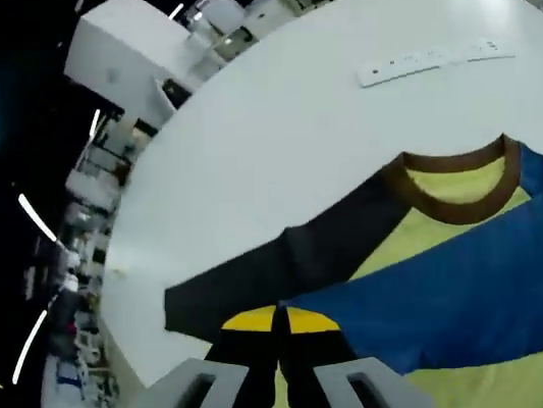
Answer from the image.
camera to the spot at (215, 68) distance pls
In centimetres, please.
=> 228.7 centimetres.
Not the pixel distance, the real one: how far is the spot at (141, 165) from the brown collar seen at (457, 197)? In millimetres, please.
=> 1482 millimetres.
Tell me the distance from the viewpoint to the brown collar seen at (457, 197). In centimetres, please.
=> 13.5 centimetres.
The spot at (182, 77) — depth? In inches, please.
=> 82.7 inches.
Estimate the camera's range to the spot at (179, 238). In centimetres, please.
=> 42.5 centimetres.
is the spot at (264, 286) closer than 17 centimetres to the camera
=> No.
